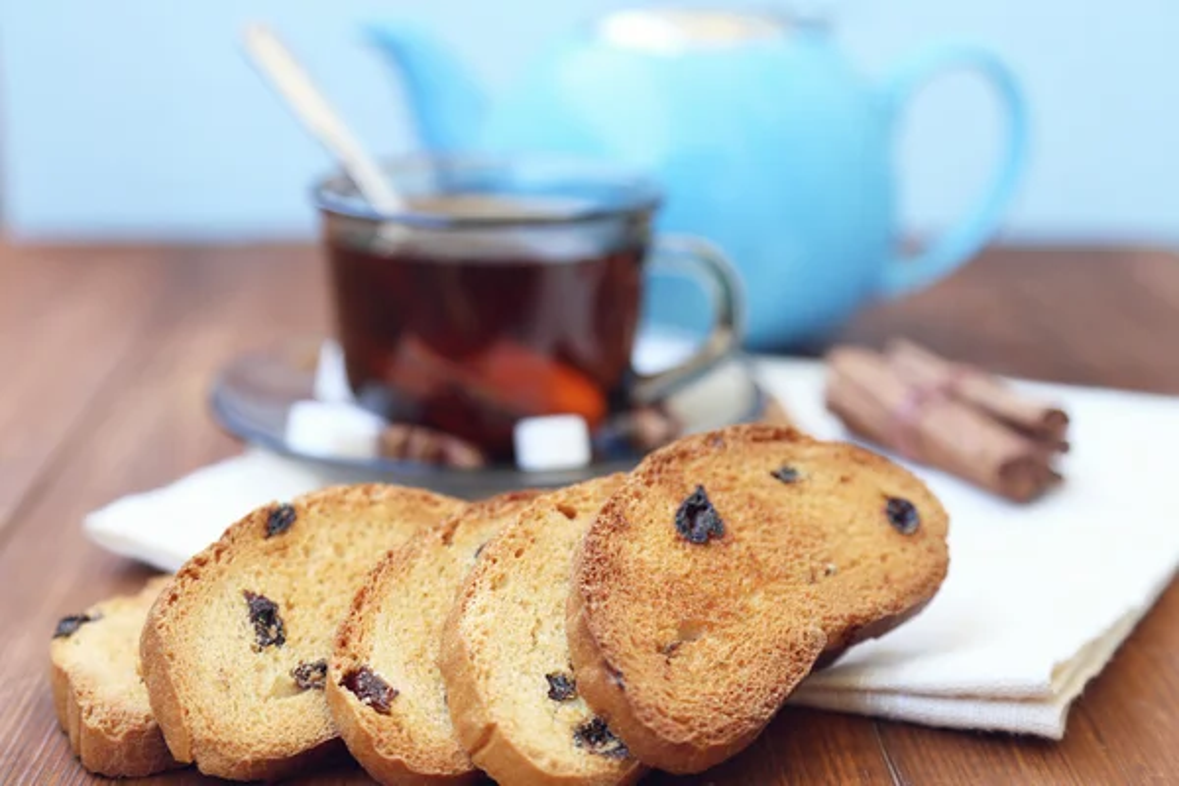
(1) Can I get the width of the wooden stirring stick at column 321, row 118?
Solution: 0.4 in
(2) Planning a pinch grasp: is the toasted bread slice at column 741, row 584 narrower than the 0.98 in finger gap?
Solution: no
(3) Work out how long the blue teapot is.
Solution: 8.2 in
(4) how long is the thing, the teapot lid
Solution: 2.4 in
(5) In this picture, how far from the camera is the blue teapot?
Solution: 27.2 in
(6) Which is nearest the camera out of the wooden stirring stick at column 321, row 118 and the toasted bread slice at column 741, row 584?
Solution: the toasted bread slice
(7) Give me the direct distance from the toasted bread slice at column 741, row 584 to the wooden stirring stick at column 321, row 118.
Solution: 8.3 in
